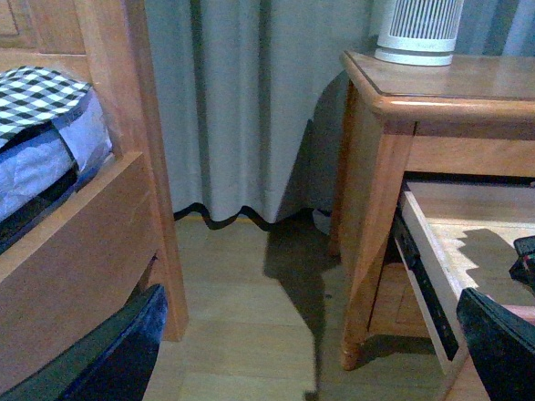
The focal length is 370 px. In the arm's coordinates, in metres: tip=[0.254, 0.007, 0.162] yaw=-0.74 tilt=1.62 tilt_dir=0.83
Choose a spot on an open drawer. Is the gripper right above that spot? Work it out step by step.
Open drawer: at (460, 246)
Where the gripper would land: below the picture
Error right in the picture ≈ 0.186 m
Error up in the picture ≈ 0.241 m
Picture right, in the arm's axes = (cos(yaw), sin(yaw)) = (cos(-0.74), sin(-0.74)) = (0.738, -0.674)
Picture up, in the arm's axes = (-sin(yaw), cos(yaw)) = (0.674, 0.738)
Move = error right · picture right + error up · picture up = 0.186 · (0.738, -0.674) + 0.241 · (0.674, 0.738) = (0.300, 0.052) m
Goal = tip + move = (0.254, 0.007) + (0.300, 0.052) = (0.554, 0.059) m
Distance to move = √(0.300² + 0.052²) = 0.304 m
Lined up (within 0.02 m)? 0.304 ≥ 0.02, so no
